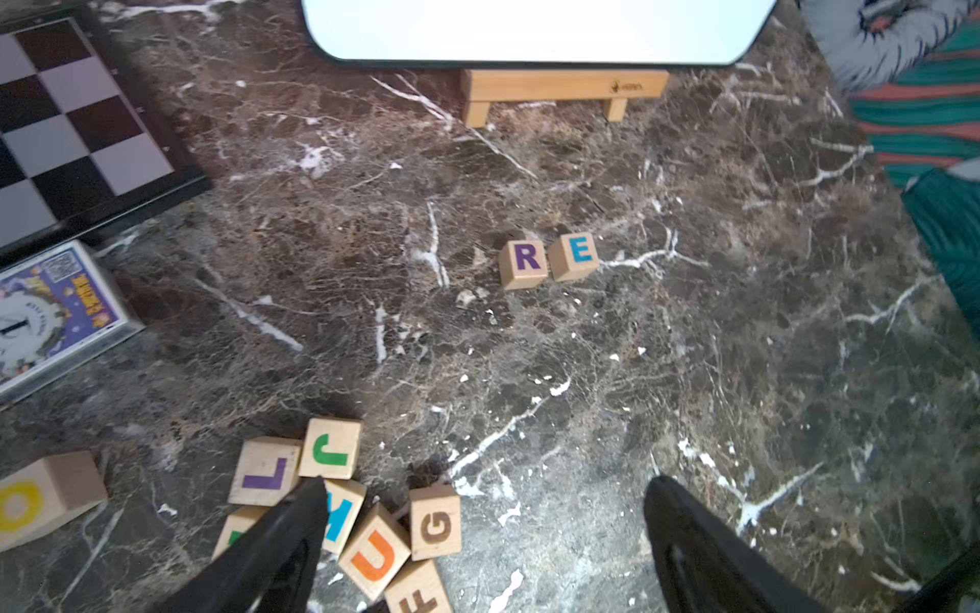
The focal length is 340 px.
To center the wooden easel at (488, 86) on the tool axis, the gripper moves 5 mm to the right and 105 mm up.
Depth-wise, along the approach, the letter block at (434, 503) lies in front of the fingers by 71 mm.
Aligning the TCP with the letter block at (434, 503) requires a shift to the left.
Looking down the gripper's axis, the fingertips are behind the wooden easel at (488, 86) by 249 mm.
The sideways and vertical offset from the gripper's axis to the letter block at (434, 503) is 29 mm to the left and 110 mm down.
